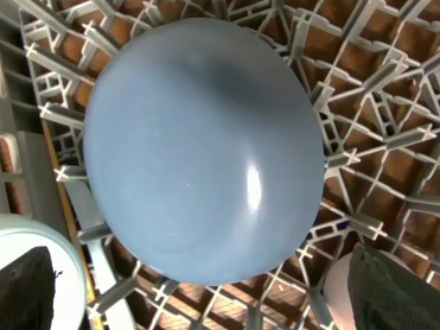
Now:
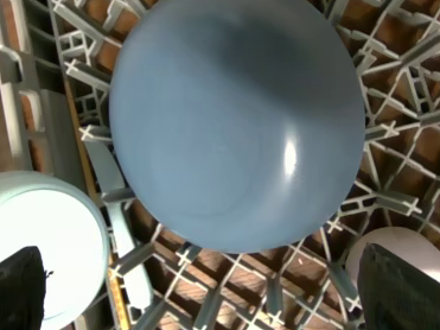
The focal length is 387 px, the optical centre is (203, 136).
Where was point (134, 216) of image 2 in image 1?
[115, 252]
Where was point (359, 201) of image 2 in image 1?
[333, 225]
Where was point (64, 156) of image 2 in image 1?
[42, 196]
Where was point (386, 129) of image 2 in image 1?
[348, 157]
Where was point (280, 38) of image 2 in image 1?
[236, 78]
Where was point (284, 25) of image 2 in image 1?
[239, 65]
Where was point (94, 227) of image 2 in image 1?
[70, 267]
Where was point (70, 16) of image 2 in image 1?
[43, 60]
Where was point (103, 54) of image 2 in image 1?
[80, 92]
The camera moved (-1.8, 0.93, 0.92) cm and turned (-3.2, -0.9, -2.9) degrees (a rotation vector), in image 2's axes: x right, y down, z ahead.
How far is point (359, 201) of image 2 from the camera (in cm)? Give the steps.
Same point in image 1: (333, 225)
Lens distortion: small
Corrected for the turn = (333, 225) rotated by (3.2, 0.9, 2.9) degrees = (334, 209)
Shift in x = 334 - 359 = -25 px
Pixels from centre = 334 - 203 = 131 px
Depth = (focal length × move right - pixels from centre × move ahead) / shift = (387 × (-1.8) - 131 × 0.92) / (-25) = (-696.6 - 120.52) / (-25) = -817.12 / (-25) = 32.7 cm
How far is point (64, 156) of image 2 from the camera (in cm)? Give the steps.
Same point in image 1: (42, 196)
Lens distortion: small
Corrected for the turn = (42, 196) rotated by (3.2, 0.9, 2.9) degrees = (48, 166)
Shift in x = 48 - 64 = -16 px
Pixels from centre = 48 - 203 = -155 px
Depth = (focal length × move right - pixels from centre × move ahead) / shift = (387 × (-1.8) - (-155) × 0.92) / (-16) = (-696.6 - (-142.6)) / (-16) = -554 / (-16) = 34.6 cm
